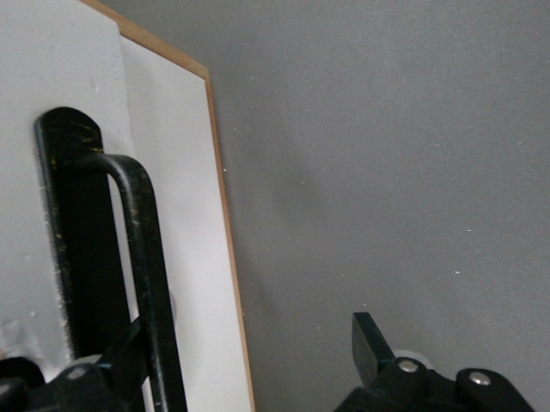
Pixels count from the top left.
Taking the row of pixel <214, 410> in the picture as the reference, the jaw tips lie above it.
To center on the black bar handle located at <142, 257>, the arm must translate left.
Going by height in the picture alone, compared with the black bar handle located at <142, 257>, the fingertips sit lower.
